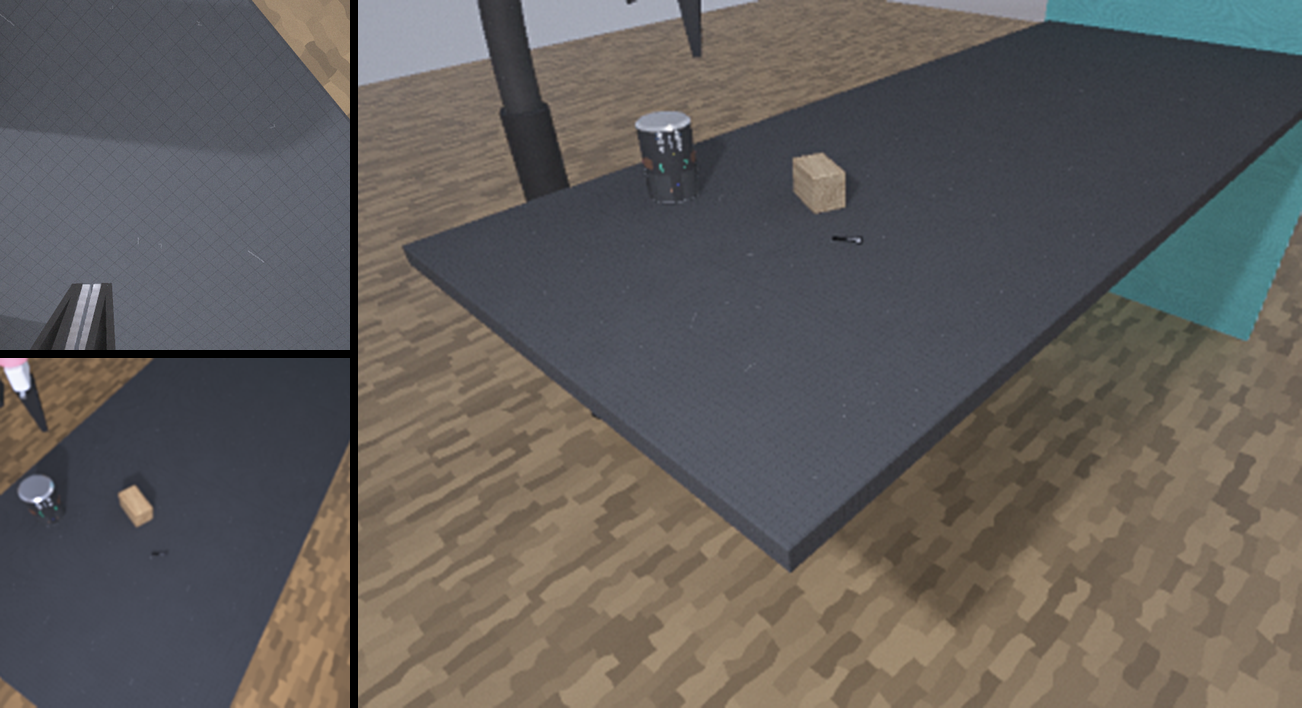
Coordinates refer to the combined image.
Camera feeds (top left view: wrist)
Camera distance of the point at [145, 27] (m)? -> 0.226
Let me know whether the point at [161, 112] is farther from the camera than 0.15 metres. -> Yes
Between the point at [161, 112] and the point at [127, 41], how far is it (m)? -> 0.045
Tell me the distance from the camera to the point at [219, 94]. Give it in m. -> 0.241
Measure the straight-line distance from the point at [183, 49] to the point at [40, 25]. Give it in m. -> 0.080
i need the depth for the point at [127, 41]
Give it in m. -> 0.228
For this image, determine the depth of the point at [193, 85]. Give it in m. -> 0.239
